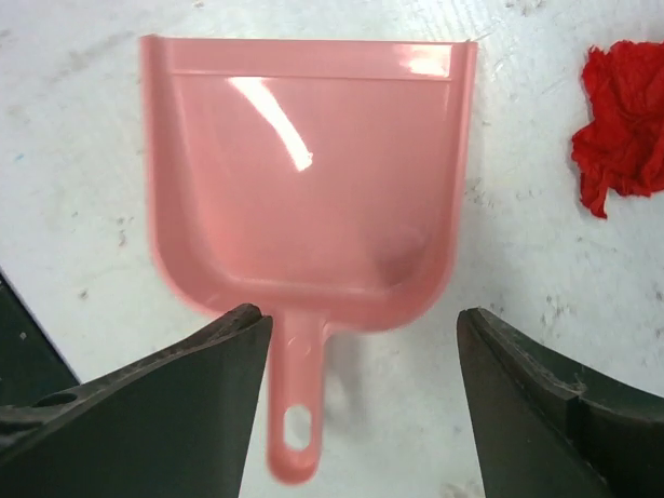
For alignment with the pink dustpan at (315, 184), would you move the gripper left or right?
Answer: Left
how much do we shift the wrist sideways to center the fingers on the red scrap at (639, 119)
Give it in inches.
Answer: 4.6 inches to the right
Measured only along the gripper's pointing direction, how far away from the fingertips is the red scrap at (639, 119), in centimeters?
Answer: 8.7 centimeters
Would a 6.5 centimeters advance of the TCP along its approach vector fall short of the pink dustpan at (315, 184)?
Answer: Yep
